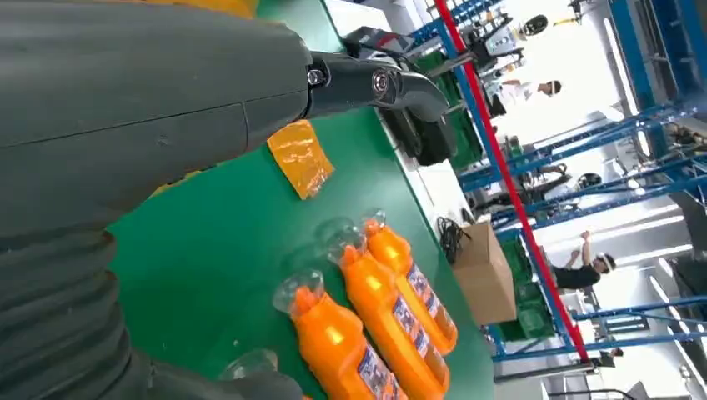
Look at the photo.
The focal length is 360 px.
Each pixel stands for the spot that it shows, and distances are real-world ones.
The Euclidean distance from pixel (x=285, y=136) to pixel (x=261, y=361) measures 31.0 cm.
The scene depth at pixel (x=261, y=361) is 32.1 cm.
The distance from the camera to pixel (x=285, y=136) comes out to 51.7 cm.
